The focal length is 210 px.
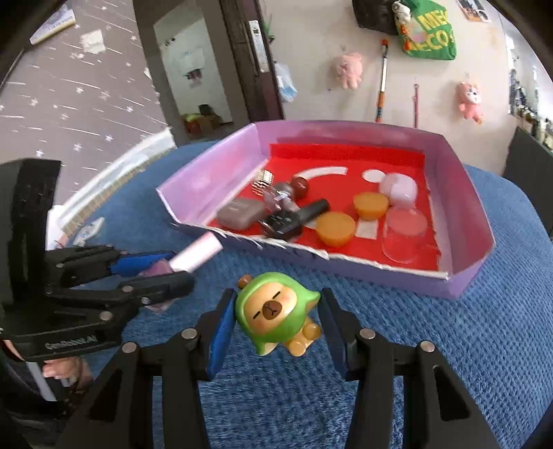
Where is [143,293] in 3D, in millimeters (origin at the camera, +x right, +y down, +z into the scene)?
(-81, 33, 108)

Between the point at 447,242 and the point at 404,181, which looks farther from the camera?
the point at 404,181

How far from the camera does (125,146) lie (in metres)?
0.594

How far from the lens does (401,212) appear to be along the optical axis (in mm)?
159

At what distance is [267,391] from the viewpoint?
11.6 centimetres

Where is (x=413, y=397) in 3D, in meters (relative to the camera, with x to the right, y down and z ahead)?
(0.049, 0.056, 0.047)

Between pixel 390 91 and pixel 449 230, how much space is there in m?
1.191

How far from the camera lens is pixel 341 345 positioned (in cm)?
7.5

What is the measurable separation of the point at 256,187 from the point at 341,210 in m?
0.113

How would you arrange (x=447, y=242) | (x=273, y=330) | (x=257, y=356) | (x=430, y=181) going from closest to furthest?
(x=273, y=330) < (x=257, y=356) < (x=447, y=242) < (x=430, y=181)

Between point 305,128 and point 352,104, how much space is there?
1077 mm

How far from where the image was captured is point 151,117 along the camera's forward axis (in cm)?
64.4

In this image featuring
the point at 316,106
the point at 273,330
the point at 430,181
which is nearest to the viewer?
the point at 273,330

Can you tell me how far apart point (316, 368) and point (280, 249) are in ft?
0.300

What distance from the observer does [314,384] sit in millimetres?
114

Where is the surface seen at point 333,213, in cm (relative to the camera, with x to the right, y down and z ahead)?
(5.4, -2.5, 20.1)

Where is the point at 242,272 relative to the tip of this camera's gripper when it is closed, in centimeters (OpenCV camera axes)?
(-3.3, -0.6, 6.5)

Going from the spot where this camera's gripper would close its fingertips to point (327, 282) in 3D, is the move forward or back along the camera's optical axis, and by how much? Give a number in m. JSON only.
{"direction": "forward", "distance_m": 0.040}

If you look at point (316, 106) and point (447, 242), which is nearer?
point (447, 242)

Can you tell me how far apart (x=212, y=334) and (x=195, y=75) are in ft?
16.065

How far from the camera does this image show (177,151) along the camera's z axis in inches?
23.24

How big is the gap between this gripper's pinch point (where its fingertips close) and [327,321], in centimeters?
4.0

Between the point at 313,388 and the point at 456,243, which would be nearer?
the point at 313,388

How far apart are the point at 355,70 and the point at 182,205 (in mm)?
1187

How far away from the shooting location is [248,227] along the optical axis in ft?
0.726

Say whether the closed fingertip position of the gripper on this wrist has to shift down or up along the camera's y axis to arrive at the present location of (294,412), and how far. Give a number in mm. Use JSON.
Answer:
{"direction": "down", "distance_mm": 74}

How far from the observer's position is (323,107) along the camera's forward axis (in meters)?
1.161
